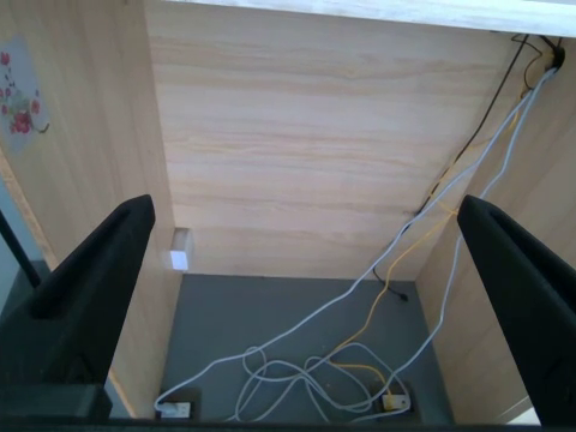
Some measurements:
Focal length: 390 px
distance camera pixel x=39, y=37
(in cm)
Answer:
36.3 cm
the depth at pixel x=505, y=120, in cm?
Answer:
83.7 cm
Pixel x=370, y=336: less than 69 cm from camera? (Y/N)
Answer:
N
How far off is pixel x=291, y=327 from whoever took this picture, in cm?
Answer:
109.8 cm
